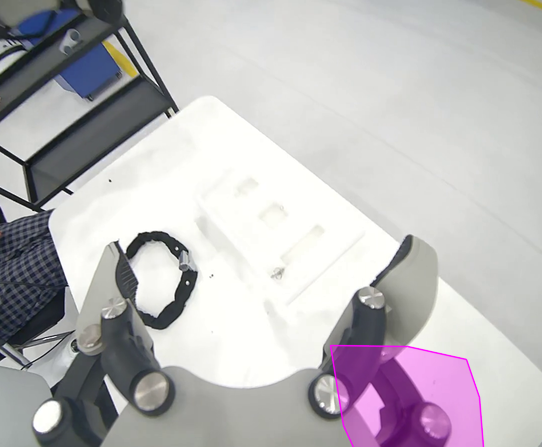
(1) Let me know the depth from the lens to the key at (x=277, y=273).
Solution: 42.6 centimeters
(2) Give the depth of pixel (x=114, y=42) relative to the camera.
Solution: 190.0 centimeters
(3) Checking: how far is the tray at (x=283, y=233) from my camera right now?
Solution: 45.8 centimeters
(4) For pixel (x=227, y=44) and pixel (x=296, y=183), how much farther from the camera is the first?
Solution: 118.9 centimeters
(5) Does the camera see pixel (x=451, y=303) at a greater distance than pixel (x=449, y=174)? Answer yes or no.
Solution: no
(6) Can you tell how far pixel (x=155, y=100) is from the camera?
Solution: 99.9 centimeters
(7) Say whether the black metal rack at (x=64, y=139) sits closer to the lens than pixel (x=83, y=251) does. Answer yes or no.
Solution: no
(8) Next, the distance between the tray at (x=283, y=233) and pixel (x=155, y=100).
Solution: 94.2 centimeters
